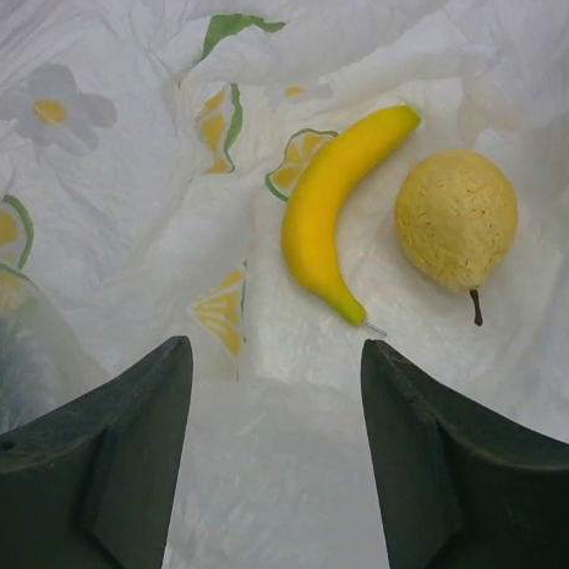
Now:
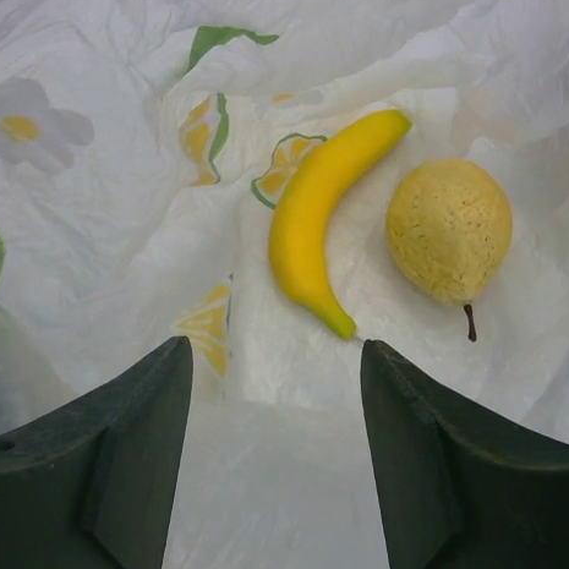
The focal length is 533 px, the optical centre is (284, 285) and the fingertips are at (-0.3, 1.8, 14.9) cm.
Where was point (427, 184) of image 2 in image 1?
[433, 173]
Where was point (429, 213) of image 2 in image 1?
[435, 201]
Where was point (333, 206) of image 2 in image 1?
[344, 198]
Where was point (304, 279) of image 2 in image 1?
[315, 268]
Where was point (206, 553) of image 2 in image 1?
[218, 514]
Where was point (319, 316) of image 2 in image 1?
[331, 304]
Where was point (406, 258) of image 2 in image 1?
[414, 246]
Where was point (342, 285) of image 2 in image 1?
[352, 274]
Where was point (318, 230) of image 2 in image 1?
[329, 221]
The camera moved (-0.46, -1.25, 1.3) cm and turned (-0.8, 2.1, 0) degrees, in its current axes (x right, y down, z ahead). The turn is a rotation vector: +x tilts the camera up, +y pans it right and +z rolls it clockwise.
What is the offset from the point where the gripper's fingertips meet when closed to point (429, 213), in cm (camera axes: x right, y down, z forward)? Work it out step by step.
In image 1: (435, 201)
Lens distortion: small
Without the rotation = (435, 201) rotated by (0.8, -2.1, 0) degrees = (414, 194)
Parallax in y = 194 - 213 = -19 px
Pixels from centre = 194 - 285 = -91 px
Depth = (focal length * move down - pixels from centre * move ahead) / parallax = (533 * (-1.25) - (-91) * 1.3) / (-19) = (-666.25 - (-118.3)) / (-19) = -547.95 / (-19) = 28.8 cm
Right of the camera = (x - centre x) * depth / focal length = (429 - 284) * 28.8 / 533 = 7.8 cm
Down from the camera = (y - centre y) * depth / focal length = (213 - 285) * 28.8 / 533 = -3.9 cm
From the fingertips = (right, down, depth) - fingertips = (7.8, -3.9, 28.8) - (-0.3, 1.8, 14.9) = (8.1, -5.7, 13.9) cm
Would closing now pinch that exact spot? no
